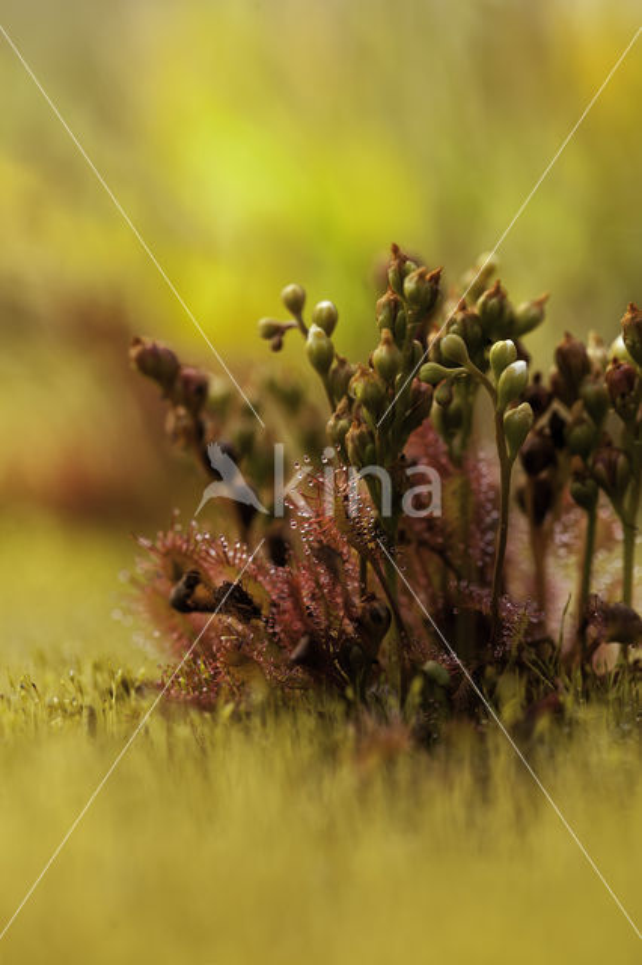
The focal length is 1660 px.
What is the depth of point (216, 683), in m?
0.165
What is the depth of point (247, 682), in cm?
16.2
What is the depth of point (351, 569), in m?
0.161
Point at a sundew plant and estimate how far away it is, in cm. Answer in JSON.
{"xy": [407, 513], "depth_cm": 16.6}
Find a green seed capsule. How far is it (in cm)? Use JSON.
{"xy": [517, 427], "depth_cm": 15.0}
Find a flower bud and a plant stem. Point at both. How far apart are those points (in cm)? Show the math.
Flower bud: at (571, 367), depth: about 16.6 cm
Plant stem: at (502, 520), depth: about 15.2 cm
Difference in the image plane: about 1.7 cm
Depth difference = 16.6 - 15.2 = 1.4 cm
Straight-line distance = sqrt(difference in the image plane^2 + depth difference^2) = sqrt(1.7^2 + 1.4^2) = 2.2 cm
